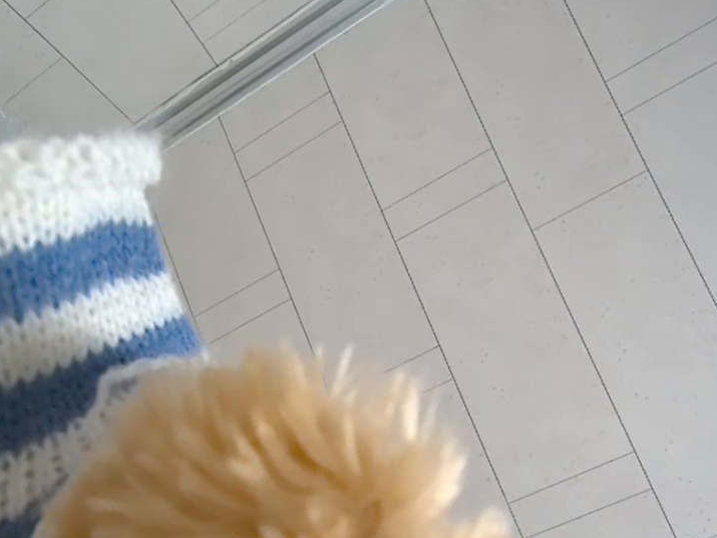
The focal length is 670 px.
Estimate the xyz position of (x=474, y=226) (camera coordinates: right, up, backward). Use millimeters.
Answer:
(120, 34, -791)

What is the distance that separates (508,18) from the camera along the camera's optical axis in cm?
83.7

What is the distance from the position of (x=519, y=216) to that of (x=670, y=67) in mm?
196

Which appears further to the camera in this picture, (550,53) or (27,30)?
(550,53)

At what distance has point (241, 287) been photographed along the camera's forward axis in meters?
0.818

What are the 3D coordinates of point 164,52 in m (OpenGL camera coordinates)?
(-0.225, 0.219, -0.794)

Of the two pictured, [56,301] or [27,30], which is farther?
[27,30]

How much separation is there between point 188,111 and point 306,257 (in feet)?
0.748

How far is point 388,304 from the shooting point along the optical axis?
0.785 metres

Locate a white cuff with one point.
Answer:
(1,193)

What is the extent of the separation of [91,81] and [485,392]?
0.542m

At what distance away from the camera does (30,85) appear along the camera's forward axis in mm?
725

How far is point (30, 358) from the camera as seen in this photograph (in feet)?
0.254

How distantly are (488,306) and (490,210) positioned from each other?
9.9 cm

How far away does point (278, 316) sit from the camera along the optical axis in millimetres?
802

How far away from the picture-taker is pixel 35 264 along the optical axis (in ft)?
0.255

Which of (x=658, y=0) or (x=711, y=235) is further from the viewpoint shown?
(x=658, y=0)

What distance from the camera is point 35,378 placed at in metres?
0.077
